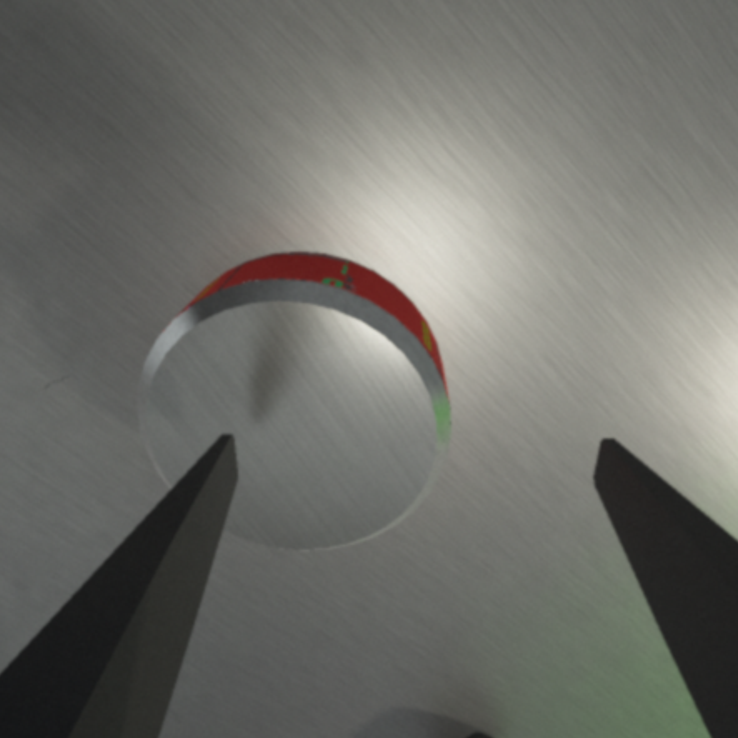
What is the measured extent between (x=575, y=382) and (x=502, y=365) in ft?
0.079

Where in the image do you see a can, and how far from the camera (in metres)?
[302, 398], 0.144 metres

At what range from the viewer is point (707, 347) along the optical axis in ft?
0.557

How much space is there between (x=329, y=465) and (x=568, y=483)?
91mm

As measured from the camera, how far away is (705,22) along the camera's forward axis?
0.132 metres

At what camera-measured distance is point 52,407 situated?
190 millimetres

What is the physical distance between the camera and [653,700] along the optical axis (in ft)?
0.793

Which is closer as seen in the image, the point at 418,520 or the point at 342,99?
the point at 342,99

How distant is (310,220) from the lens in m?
0.158

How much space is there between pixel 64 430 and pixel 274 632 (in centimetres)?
11.5

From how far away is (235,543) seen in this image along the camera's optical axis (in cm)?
21.3

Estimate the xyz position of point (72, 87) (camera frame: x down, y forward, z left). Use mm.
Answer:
(-74, 145, 78)

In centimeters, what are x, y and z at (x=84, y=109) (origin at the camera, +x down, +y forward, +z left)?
(-6.9, 14.8, 7.6)

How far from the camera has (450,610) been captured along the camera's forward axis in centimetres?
22.4

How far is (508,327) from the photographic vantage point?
170 millimetres

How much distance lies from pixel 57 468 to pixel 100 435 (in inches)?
0.93
